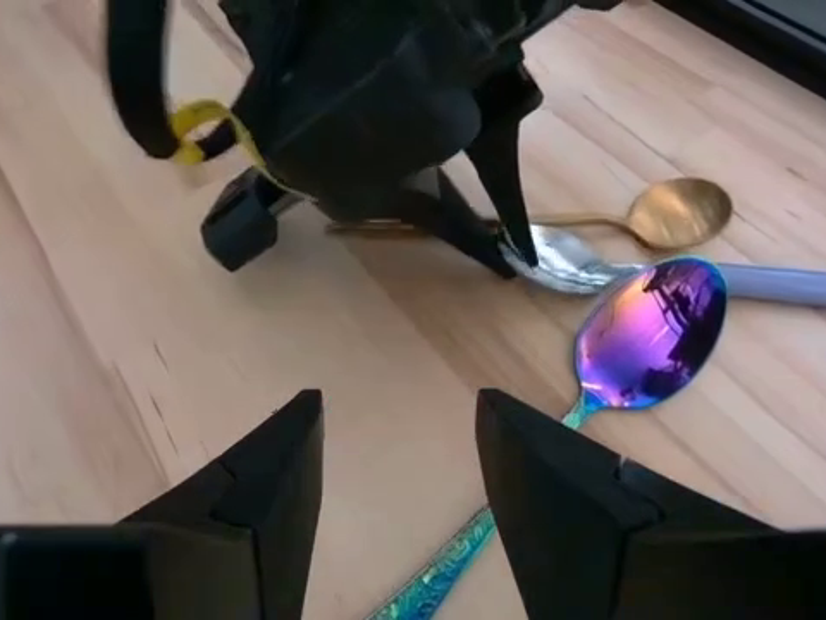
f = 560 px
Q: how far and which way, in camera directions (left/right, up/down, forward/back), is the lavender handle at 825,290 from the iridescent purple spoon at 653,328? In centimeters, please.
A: right: 8.7 centimeters, up: 1.5 centimeters, forward: 2.5 centimeters
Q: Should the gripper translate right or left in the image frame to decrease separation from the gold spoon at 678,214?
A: right
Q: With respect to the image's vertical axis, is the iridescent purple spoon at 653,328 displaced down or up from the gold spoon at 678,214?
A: down
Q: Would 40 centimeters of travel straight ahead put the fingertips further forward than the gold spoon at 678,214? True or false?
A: true
